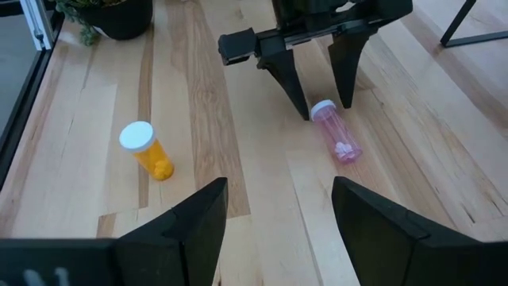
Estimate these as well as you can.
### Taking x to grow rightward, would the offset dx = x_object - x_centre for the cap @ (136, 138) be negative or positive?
negative

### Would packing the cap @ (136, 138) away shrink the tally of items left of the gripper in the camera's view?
yes

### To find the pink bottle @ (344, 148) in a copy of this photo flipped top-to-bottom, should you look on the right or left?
right

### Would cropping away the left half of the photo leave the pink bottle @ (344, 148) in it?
yes

